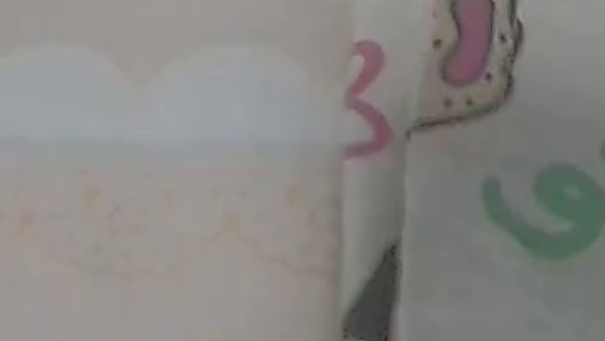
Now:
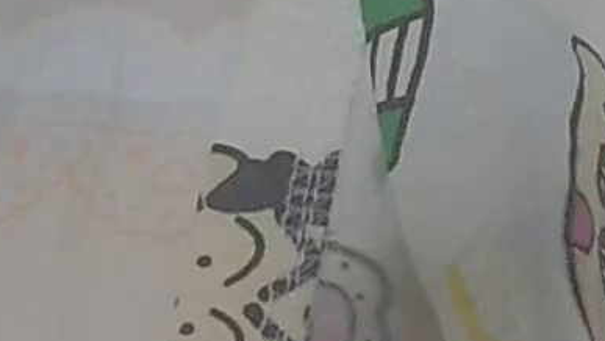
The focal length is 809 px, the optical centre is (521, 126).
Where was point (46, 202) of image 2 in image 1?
out of view
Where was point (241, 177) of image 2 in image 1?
out of view
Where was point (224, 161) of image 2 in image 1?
out of view
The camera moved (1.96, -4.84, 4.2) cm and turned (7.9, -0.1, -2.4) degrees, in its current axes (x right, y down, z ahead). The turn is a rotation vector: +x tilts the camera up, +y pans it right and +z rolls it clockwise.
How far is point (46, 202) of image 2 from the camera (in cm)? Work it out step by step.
Match in image 1: out of view, so can't triangulate
Depth by eye ≈ 9.9 cm
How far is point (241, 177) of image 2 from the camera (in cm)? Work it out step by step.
Match in image 1: out of view, so can't triangulate
Depth by eye ≈ 10.9 cm
